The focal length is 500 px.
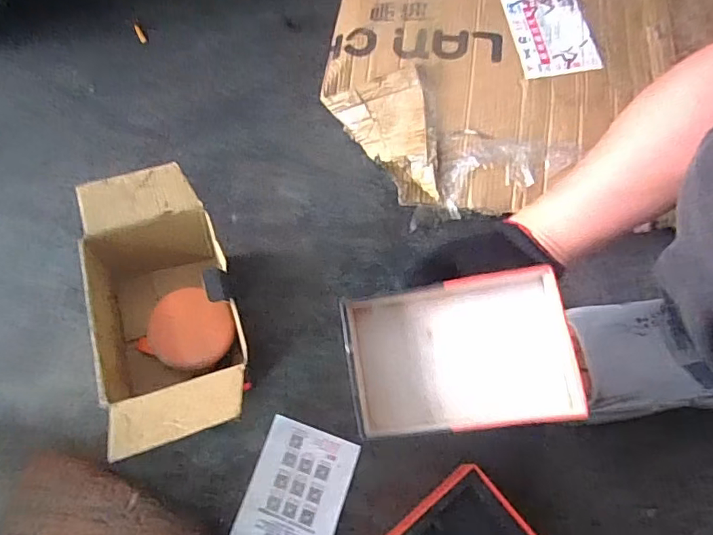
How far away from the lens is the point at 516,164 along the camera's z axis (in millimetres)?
676

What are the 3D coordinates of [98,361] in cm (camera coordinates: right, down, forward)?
(-25.2, 9.2, 46.7)

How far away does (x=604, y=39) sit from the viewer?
73.7 cm

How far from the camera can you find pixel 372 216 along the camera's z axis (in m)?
0.69

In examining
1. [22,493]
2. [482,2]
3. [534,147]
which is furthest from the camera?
[482,2]

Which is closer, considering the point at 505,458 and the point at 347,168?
the point at 505,458

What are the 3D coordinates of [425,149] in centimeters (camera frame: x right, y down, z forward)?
(9.0, -15.8, 67.6)

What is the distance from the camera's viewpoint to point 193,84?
0.78 metres

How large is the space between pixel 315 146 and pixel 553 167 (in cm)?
32.8

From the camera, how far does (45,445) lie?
1.837ft

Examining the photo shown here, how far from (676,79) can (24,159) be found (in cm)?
80.0

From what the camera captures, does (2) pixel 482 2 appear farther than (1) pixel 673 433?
Yes

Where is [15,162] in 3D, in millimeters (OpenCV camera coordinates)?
(-506, -156, 701)

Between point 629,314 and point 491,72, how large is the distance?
14.45 inches

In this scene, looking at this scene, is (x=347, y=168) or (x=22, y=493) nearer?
(x=22, y=493)

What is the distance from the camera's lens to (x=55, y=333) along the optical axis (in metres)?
0.61

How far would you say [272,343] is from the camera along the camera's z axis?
611 millimetres

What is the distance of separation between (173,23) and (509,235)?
2.282 ft

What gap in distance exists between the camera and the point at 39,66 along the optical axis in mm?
768

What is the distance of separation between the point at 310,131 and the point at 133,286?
343 mm

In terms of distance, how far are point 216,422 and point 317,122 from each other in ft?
1.61

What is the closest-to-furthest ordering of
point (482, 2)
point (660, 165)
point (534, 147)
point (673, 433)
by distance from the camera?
point (660, 165), point (673, 433), point (534, 147), point (482, 2)

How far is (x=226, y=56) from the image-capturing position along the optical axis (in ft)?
2.60
